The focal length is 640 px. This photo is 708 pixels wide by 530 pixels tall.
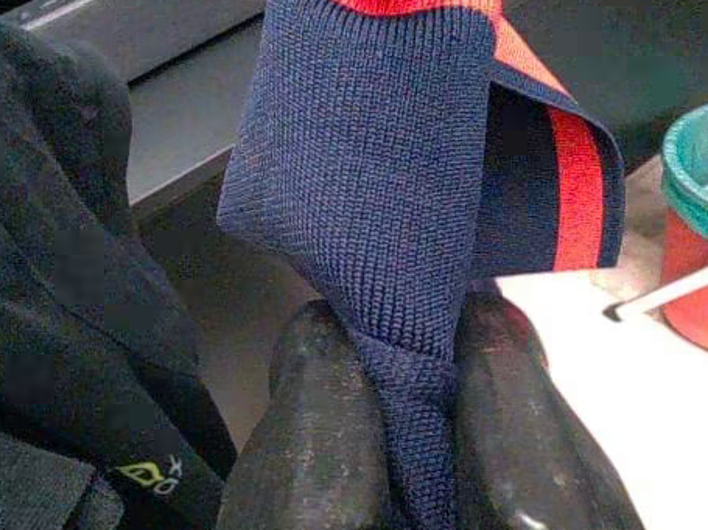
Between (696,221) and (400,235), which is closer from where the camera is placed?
(400,235)

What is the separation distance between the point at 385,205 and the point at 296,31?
0.027m

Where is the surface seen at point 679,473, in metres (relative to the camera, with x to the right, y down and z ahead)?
(0.393, 0.252, 0.751)

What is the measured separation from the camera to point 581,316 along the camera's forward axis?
0.923m

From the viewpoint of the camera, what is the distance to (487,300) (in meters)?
0.089

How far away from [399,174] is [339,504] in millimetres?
41

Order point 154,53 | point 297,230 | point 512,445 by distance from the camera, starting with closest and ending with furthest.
point 512,445 < point 297,230 < point 154,53

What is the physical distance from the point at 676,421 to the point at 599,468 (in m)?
0.850

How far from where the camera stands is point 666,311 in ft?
2.836

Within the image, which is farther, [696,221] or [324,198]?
[696,221]

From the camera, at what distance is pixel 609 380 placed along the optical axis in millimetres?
849

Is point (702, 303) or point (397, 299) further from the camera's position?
point (702, 303)

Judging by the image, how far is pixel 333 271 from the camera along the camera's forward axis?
0.078m

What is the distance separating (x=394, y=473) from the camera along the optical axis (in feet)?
0.230

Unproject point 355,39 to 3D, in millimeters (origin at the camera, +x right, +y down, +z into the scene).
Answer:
(0, -29, 82)

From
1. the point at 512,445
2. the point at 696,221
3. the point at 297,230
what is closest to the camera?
the point at 512,445

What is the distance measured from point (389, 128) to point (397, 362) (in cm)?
3.0

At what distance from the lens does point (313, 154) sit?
8.1 cm

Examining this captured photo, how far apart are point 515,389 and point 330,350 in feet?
0.075

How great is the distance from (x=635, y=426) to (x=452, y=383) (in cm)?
83.0

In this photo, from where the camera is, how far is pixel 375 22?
8.2 cm

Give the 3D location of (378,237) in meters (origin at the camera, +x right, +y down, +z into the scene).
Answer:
(0.003, -0.003, 0.078)

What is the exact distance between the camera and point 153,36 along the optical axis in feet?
1.776
